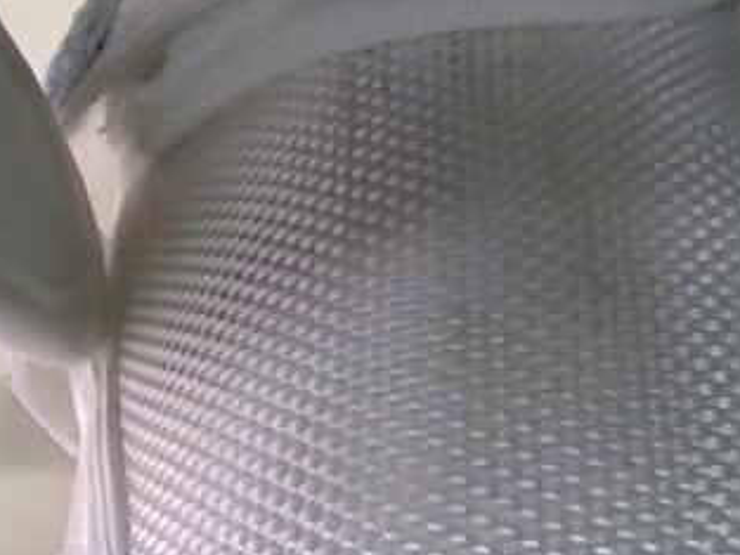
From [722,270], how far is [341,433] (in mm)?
30

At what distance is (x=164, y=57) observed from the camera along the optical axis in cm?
8.8

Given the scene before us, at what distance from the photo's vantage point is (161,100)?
0.088m

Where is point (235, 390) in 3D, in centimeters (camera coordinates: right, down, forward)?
(-1.0, 0.9, 7.0)

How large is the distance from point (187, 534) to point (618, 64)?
0.049 meters

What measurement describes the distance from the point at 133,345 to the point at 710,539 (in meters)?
0.048

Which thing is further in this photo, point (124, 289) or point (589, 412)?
point (124, 289)

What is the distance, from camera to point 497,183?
0.070 m

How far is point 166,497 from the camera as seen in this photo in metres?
0.069

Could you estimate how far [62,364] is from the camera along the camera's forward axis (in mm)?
84

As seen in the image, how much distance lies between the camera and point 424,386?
0.063 metres

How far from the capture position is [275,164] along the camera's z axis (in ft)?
0.250

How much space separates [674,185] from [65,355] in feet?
0.175

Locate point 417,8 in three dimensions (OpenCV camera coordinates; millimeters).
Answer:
(4, -21, 77)

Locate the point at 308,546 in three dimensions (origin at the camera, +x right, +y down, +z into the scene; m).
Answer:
(-0.004, 0.018, 0.061)

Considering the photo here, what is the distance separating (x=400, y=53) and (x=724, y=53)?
0.026 m

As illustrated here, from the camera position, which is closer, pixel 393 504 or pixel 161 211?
pixel 393 504

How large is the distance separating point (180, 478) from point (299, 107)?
31 mm

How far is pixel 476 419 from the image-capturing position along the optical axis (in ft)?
0.200

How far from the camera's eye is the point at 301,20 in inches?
3.13
